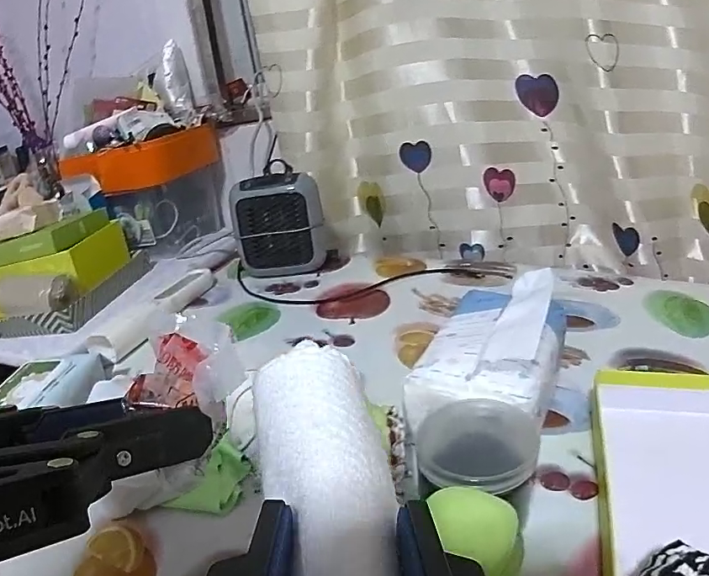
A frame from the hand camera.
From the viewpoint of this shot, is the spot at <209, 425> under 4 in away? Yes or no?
No.
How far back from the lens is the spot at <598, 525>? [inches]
10.2
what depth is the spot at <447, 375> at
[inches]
12.4
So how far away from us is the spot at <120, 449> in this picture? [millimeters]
137
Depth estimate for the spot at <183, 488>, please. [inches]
12.7
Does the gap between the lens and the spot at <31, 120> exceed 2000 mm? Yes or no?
No.
